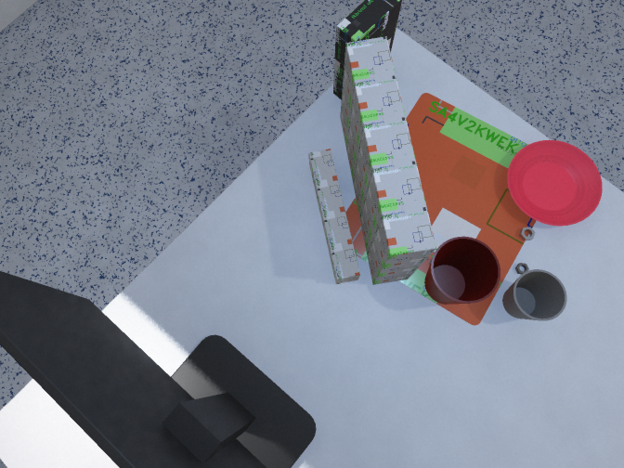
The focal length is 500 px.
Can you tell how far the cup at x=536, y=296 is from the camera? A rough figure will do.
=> 77cm
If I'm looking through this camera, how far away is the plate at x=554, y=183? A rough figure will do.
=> 83cm
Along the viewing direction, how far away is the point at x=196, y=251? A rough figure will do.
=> 81cm
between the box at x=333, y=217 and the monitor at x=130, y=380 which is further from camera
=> the box
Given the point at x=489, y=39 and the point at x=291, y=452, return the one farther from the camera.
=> the point at x=489, y=39
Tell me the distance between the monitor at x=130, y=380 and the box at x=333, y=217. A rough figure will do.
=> 38cm
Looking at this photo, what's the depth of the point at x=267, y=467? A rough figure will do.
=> 71cm
